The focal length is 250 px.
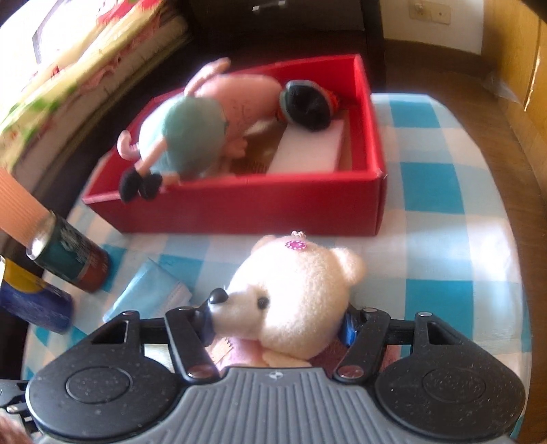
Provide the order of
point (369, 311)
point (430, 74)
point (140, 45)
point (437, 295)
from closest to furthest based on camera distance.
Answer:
1. point (369, 311)
2. point (437, 295)
3. point (140, 45)
4. point (430, 74)

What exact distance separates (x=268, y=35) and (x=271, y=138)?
51.2cm

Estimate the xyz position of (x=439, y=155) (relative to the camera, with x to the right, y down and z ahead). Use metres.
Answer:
(0.157, -0.078, 0.198)

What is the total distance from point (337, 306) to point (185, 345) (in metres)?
0.06

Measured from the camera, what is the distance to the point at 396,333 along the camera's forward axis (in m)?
0.08

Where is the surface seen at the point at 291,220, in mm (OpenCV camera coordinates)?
(11, -12, 181)

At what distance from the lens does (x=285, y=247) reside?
0.11m

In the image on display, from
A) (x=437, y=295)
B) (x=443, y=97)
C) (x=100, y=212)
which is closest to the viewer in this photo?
(x=437, y=295)

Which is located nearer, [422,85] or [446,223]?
[446,223]

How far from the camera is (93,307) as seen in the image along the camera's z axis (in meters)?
0.22

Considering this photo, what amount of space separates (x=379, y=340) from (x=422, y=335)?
1.5 centimetres

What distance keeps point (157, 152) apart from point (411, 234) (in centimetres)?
19.4

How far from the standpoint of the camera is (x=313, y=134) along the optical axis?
227mm

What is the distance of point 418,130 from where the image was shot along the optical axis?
0.22 metres

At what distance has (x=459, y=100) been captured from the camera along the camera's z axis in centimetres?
59.3

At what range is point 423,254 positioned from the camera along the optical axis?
0.16 meters

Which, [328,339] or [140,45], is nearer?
[328,339]

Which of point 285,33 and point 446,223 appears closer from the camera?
point 446,223

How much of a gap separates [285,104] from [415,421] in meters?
0.24

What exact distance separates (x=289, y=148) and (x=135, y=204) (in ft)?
0.48

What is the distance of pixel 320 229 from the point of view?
0.18 m

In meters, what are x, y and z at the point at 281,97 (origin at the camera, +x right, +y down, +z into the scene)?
(0.006, -0.135, 0.219)

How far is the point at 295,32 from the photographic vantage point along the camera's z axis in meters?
0.50
